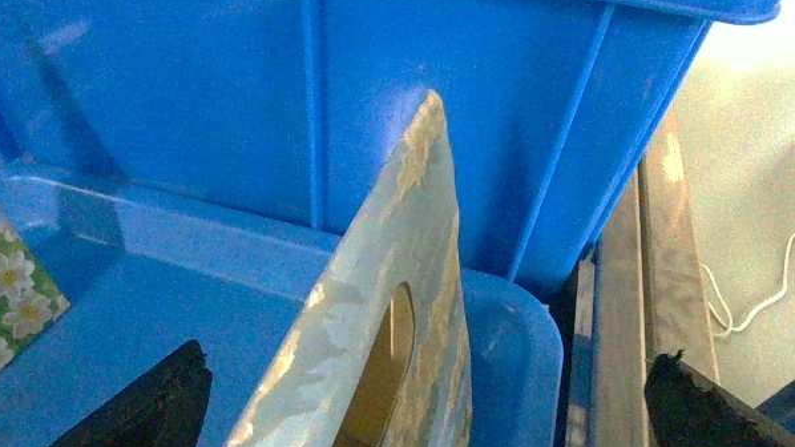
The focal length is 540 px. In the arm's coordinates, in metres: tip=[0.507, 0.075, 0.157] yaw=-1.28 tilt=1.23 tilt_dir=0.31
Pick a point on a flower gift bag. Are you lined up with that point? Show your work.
Flower gift bag: pixel (1, 297)
Going straight down, the gripper lands at: (424, 387)
Error right in the image ≈ -0.178 m
Error up in the image ≈ 0.077 m
Image right, in the arm's axes = (cos(yaw), sin(yaw)) = (cos(-1.28), sin(-1.28)) = (0.287, -0.958)
Image up, in the arm's axes = (-sin(yaw), cos(yaw)) = (0.958, 0.287)
Move = error right * image right + error up * image up = -0.178 * (0.287, -0.958) + 0.077 * (0.958, 0.287) = (0.023, 0.193) m
Goal = tip + move = (0.507, 0.075) + (0.023, 0.193) = (0.530, 0.268) m
Length of the move = sqrt(0.023^2 + 0.193^2) = 0.194 m
Lined up (within 0.02 m)? 0.194 >= 0.02, so no
